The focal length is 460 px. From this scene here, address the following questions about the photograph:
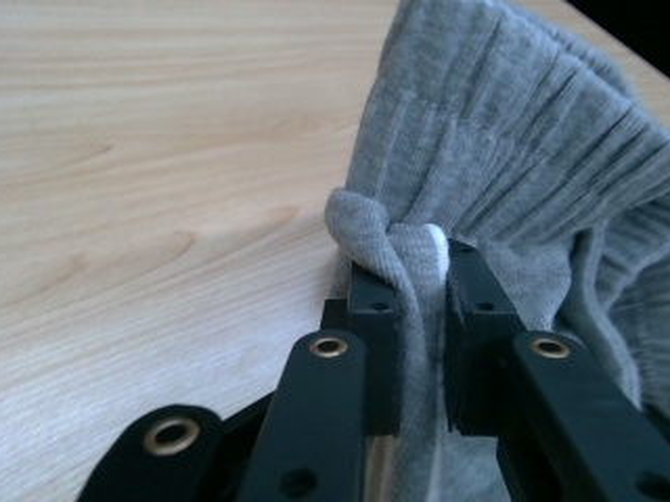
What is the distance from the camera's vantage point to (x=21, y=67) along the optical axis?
0.243m

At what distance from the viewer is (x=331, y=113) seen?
10.99 inches

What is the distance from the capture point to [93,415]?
5.95 inches

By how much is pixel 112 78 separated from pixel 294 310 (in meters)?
0.169

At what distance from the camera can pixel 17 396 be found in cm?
15.0

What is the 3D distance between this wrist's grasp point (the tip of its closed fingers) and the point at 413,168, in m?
0.029

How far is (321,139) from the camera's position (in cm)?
26.2

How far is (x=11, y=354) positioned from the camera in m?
0.157

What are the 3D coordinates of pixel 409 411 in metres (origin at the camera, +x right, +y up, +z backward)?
(0.015, -0.031, -0.088)

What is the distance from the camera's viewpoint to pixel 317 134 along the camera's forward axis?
26.3 centimetres

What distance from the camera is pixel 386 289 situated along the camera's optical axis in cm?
9.0

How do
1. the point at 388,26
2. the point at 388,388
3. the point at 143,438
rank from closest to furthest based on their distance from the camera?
the point at 143,438 < the point at 388,388 < the point at 388,26

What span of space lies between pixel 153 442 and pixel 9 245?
161 mm

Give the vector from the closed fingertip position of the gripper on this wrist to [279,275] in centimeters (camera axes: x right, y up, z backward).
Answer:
(-4.1, -0.3, -8.6)

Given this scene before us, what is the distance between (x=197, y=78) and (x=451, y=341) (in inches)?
9.50

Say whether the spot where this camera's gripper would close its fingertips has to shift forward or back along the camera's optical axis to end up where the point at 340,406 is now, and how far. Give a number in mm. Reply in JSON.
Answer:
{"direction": "back", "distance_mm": 53}

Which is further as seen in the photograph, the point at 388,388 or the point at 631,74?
the point at 631,74

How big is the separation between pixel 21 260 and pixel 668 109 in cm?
50.7

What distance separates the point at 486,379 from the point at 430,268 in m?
0.027

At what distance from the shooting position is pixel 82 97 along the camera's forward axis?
0.239m

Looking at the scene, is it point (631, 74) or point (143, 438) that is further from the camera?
point (631, 74)

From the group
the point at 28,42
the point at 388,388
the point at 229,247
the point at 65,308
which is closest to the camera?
the point at 388,388

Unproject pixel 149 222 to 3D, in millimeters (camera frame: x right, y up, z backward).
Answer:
(-79, 12, -201)

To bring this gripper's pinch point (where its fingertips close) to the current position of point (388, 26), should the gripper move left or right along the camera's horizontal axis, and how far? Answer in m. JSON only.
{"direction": "right", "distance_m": 0.027}

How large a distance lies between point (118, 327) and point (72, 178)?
7.9 centimetres

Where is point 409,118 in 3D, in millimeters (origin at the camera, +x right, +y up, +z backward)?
(18, 32, -109)

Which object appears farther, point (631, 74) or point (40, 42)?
point (631, 74)
